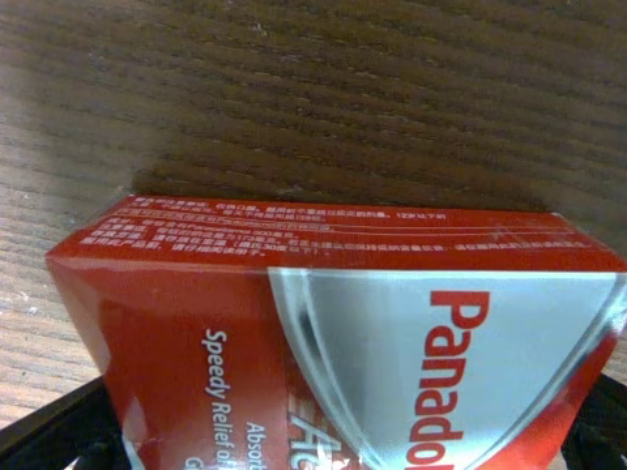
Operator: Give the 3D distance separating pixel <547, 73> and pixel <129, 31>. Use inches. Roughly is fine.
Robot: 3
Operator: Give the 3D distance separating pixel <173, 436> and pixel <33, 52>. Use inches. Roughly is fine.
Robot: 3
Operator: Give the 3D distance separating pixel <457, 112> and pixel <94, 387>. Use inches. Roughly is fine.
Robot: 3
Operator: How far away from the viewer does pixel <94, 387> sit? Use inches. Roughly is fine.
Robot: 3
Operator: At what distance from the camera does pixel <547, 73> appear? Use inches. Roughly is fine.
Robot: 3
